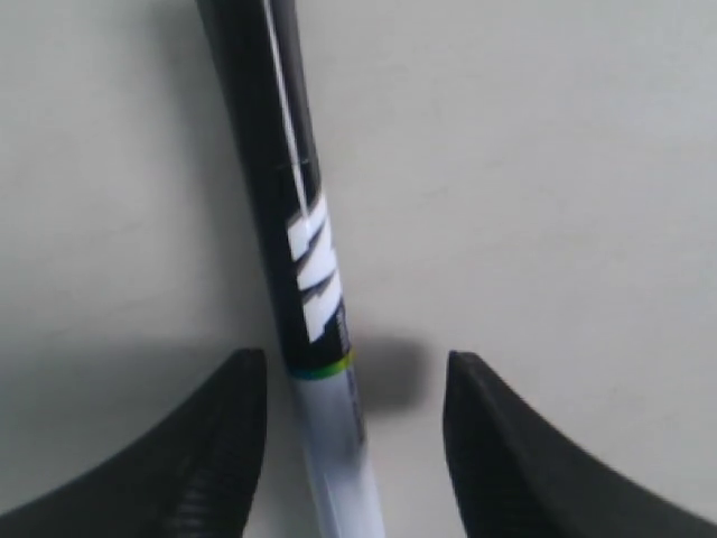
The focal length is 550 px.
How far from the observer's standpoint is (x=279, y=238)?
10.0 cm

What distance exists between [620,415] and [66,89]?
141 mm

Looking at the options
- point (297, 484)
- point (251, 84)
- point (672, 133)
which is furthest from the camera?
point (297, 484)

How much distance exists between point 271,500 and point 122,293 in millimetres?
65

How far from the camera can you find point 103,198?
0.370 ft

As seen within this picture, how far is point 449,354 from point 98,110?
8.5 cm

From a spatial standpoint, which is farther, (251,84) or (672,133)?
(672,133)

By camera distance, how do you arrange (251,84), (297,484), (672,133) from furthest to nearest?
(297,484) → (672,133) → (251,84)

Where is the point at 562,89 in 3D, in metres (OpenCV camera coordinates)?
(0.040, -0.030, 0.109)

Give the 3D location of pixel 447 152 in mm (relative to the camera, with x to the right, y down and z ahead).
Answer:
(18, -18, 112)

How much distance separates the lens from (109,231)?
0.115 m

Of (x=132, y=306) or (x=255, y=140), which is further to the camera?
(x=132, y=306)

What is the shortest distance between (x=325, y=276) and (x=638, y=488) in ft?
0.193

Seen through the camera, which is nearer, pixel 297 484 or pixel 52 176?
pixel 52 176

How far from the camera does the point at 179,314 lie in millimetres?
122

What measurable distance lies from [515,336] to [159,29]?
0.321 feet

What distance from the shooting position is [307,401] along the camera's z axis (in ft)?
0.368

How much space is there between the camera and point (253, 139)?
0.094 m

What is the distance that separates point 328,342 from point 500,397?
33 millimetres

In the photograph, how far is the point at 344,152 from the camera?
0.111 meters

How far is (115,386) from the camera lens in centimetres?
12.8

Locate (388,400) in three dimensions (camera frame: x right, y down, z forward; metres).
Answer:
(0.008, 0.037, 0.131)

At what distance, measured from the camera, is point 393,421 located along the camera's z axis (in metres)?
0.134
